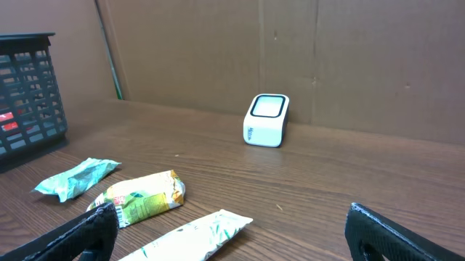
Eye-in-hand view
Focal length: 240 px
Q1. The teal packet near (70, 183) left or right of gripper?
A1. Left.

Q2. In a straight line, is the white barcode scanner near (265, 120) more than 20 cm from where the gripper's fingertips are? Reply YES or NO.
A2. YES.

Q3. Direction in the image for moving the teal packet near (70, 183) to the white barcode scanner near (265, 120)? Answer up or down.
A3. Up.

